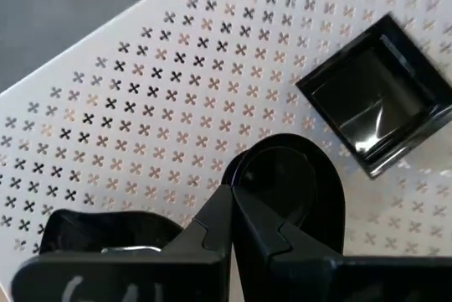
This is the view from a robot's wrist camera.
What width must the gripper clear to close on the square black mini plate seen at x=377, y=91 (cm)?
6.1
